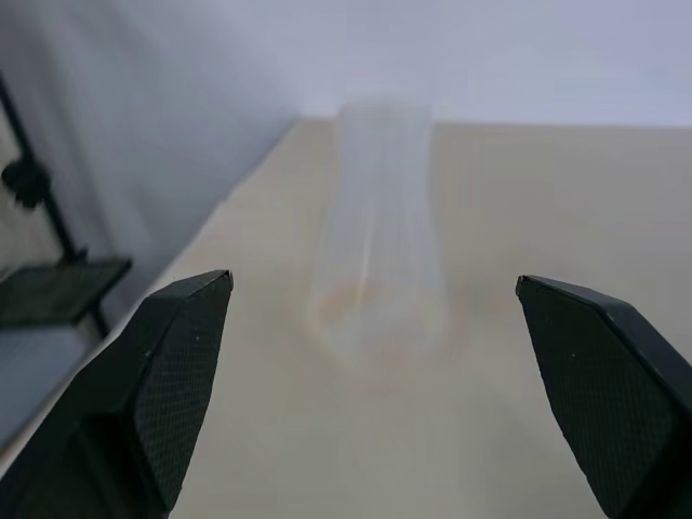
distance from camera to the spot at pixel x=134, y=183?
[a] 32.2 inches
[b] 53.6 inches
[a] 32.2 inches
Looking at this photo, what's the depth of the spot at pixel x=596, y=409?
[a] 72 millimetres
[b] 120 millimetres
[a] 72 millimetres
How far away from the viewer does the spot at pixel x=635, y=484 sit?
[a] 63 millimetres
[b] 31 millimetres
[a] 63 millimetres
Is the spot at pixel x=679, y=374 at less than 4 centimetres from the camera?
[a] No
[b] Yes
[a] No
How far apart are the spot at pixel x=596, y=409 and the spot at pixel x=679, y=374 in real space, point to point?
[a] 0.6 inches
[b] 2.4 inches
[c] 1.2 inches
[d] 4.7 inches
[a] 0.6 inches
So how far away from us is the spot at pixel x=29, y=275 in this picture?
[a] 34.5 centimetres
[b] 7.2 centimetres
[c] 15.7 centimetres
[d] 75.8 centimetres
[d] 75.8 centimetres
